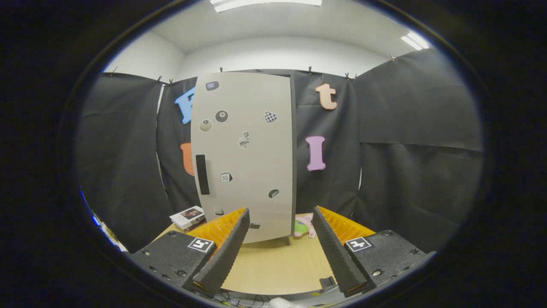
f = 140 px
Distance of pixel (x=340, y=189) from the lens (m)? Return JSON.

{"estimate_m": 1.097}

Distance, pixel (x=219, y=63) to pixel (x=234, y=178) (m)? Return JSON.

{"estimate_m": 1.335}

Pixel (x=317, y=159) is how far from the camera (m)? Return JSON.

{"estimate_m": 1.096}

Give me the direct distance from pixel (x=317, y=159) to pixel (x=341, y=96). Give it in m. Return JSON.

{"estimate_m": 0.682}

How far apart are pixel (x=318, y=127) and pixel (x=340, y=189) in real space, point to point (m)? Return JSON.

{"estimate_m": 0.648}

